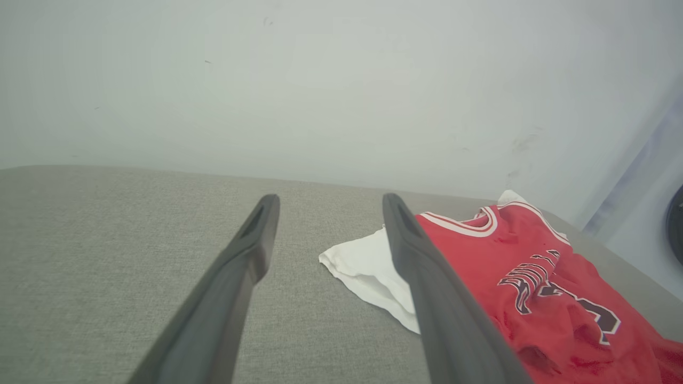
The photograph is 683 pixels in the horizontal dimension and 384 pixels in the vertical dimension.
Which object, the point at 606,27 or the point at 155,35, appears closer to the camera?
the point at 155,35

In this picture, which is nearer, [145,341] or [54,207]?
[145,341]

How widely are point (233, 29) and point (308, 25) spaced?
0.454 ft

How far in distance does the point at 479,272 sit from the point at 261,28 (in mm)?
538

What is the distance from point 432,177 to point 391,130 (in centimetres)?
19.7

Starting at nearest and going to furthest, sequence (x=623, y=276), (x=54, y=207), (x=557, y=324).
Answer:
(x=557, y=324)
(x=54, y=207)
(x=623, y=276)

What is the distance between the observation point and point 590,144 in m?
0.81

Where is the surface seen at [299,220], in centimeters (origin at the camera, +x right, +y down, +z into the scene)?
(-5.3, 4.8, 34.8)

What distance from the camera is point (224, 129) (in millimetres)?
554

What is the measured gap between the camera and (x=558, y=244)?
1.265ft

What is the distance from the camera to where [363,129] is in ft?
2.03

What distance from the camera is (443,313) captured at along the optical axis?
2.36 inches

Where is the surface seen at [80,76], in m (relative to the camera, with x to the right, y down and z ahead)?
(-0.476, -0.201, 0.456)

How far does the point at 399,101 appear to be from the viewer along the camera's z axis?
0.61 meters

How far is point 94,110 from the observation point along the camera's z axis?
19.19 inches

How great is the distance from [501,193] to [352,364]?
799 millimetres

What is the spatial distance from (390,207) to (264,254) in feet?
0.15

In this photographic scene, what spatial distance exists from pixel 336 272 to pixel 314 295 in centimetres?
3.8

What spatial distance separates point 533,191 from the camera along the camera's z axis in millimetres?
848

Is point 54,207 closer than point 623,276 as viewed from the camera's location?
Yes

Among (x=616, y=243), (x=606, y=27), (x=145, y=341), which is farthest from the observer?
(x=616, y=243)

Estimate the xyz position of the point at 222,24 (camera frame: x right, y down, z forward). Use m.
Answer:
(-0.214, -0.293, 0.469)

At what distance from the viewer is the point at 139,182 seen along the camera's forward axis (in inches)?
14.28
